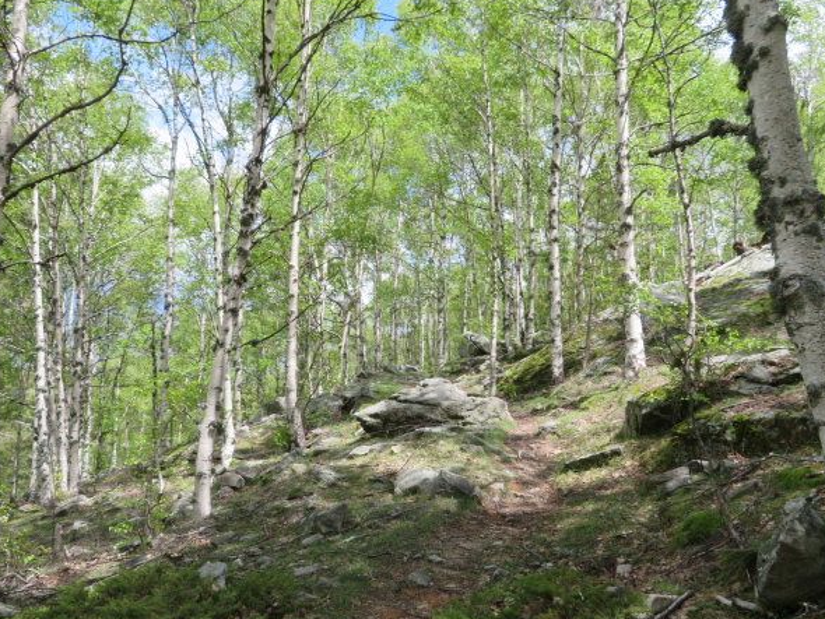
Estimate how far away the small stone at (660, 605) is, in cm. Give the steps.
Edge pixels: (647, 610), (679, 597)
Actual size ≈ 24.6 cm
Apparent size = √((679 - 647)² + (610 - 597)²) = 35 px
Focal length ≈ 490 px
Distance = focal length · actual size / apparent size = 490 · 24.6 / 35 = 344.4 cm
